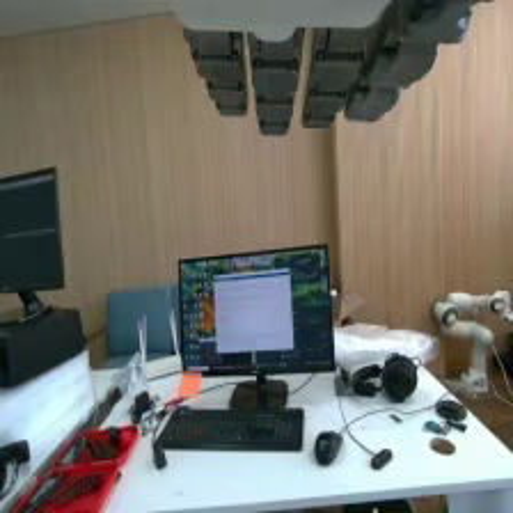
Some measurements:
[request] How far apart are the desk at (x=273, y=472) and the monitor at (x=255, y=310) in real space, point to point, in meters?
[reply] 0.415
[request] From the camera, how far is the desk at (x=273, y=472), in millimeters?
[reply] 813
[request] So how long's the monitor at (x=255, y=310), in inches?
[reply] 21.2
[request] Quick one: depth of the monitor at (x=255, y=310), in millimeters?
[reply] 1114
